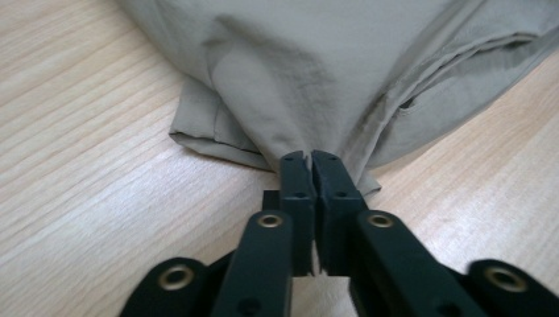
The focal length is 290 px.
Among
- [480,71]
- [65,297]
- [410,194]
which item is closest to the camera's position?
[65,297]

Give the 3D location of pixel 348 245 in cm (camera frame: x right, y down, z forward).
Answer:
(1.8, 2.3, 7.6)

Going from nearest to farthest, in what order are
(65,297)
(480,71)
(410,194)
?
(65,297) → (410,194) → (480,71)

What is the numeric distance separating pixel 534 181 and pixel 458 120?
44mm

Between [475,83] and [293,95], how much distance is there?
0.313 feet

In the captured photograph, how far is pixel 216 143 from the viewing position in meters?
0.11

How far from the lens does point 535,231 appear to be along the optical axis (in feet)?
0.41

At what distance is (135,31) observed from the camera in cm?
14.9

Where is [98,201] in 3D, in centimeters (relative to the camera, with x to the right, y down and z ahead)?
(-7.4, 1.7, 11.7)

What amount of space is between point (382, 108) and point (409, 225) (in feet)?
0.17

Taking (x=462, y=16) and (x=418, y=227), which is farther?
(x=462, y=16)

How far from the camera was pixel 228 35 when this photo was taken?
5.29 inches

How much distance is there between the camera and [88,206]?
116 mm

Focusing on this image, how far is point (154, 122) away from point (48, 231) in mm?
60

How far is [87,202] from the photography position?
0.12 meters

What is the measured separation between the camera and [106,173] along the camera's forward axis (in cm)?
12.1

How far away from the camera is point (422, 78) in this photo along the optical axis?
0.438 ft

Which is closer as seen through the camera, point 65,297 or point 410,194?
point 65,297

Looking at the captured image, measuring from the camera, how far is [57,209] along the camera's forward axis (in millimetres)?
114

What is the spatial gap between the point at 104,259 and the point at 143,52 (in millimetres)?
99

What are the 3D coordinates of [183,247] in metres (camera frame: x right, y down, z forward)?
(-0.038, 0.035, 0.113)

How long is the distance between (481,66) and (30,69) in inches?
8.88
